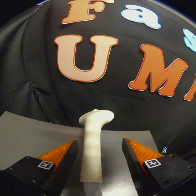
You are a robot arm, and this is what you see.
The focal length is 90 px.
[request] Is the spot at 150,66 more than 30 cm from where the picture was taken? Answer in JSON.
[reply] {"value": true}
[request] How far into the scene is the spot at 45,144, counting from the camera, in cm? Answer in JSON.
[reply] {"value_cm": 18.1}
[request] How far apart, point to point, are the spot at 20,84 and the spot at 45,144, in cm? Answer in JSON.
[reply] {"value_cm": 55.7}
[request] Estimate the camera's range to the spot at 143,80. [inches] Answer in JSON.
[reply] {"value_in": 19.8}
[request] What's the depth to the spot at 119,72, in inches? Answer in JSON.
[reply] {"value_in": 20.1}
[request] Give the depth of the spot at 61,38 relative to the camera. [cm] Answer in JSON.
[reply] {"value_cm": 43.4}
